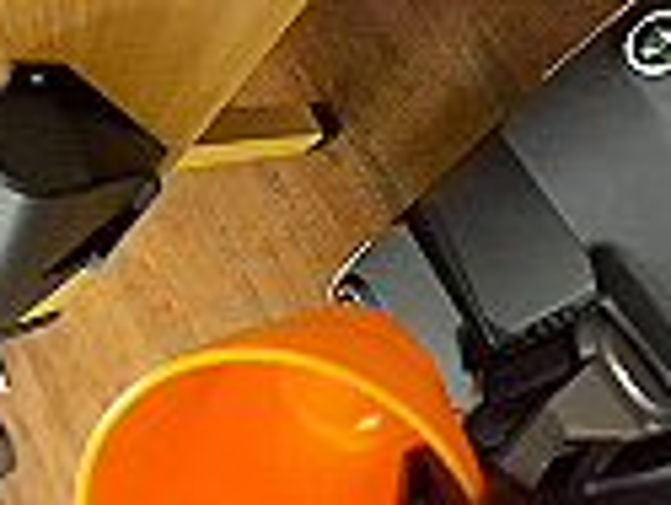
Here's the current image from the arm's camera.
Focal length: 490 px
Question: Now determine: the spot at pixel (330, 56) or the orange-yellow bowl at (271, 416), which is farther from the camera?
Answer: The spot at pixel (330, 56)

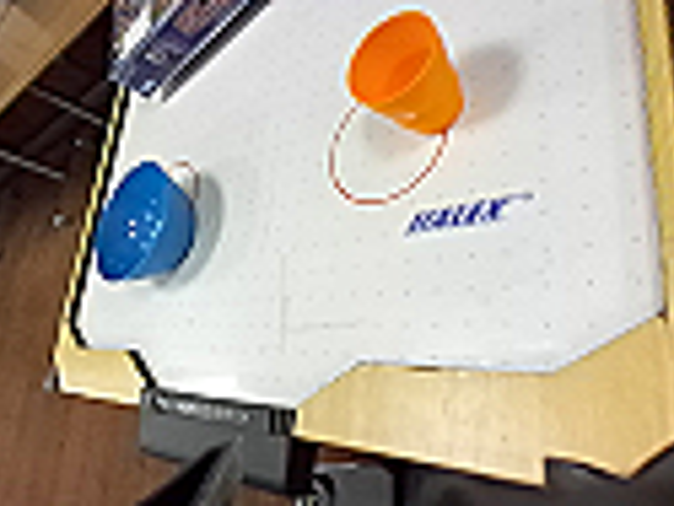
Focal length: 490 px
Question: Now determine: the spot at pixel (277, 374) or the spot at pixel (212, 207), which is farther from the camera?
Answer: The spot at pixel (212, 207)

